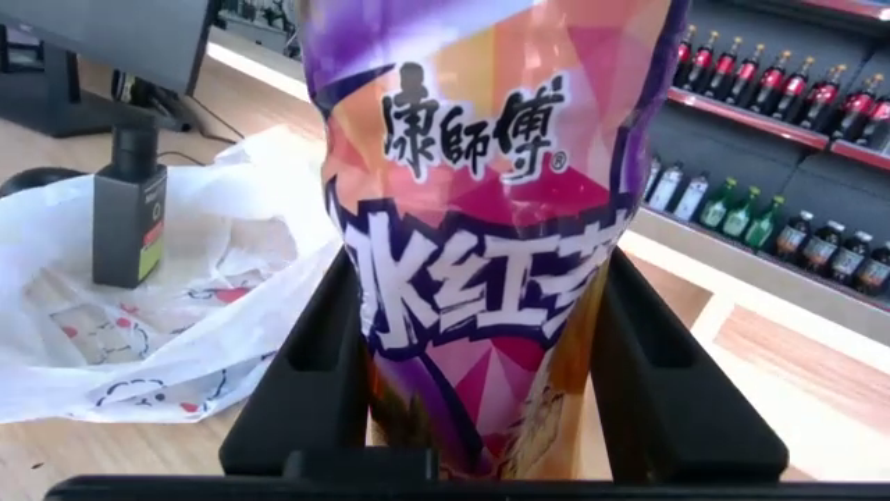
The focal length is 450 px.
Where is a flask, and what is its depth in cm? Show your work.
Position in the image: (128, 209)
Edges: (127, 287), (131, 121)
Span in pixels = √((131 − 127)² + (287 − 121)²) = 166 px
Real span ≈ 14.1 cm
Distance from the camera = focal length × real span ÷ span in pixels = 450 × 14.1 ÷ 166 = 38.2 cm
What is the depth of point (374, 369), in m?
0.087
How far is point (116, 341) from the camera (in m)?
0.340
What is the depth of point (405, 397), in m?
0.085
